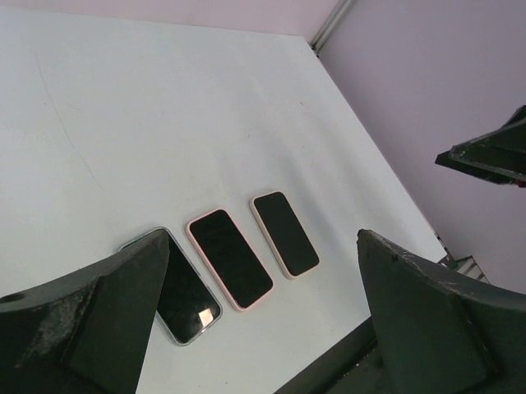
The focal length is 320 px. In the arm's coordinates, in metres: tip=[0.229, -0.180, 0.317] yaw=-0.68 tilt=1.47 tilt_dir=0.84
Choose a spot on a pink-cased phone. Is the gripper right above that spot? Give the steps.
Pink-cased phone: at (194, 242)
Where the gripper would land: (148, 339)
Error right in the image ~ 0.037 m
Error up in the image ~ 0.132 m
Image right, in the arm's axes = (cos(yaw), sin(yaw)) = (cos(-0.68), sin(-0.68)) = (0.778, -0.629)
Image up, in the arm's axes = (-sin(yaw), cos(yaw)) = (0.629, 0.778)
Move = error right * image right + error up * image up = 0.037 * (0.778, -0.629) + 0.132 * (0.629, 0.778) = (0.112, 0.079) m
Goal = tip + move = (0.229, -0.180) + (0.112, 0.079) = (0.341, -0.101) m
Distance to move = sqrt(0.112**2 + 0.079**2) = 0.137 m
Lined up (within 0.02 m)? 0.137 >= 0.02, so no
